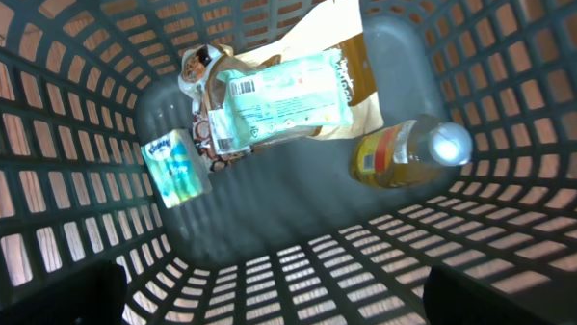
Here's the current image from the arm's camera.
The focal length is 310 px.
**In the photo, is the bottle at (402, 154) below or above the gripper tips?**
above

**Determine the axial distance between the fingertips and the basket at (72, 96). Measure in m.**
0.179m

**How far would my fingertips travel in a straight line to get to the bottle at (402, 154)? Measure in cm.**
19.0cm

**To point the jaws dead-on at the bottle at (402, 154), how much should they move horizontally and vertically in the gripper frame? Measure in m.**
0.104m right, 0.027m down

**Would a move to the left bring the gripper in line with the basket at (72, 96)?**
yes

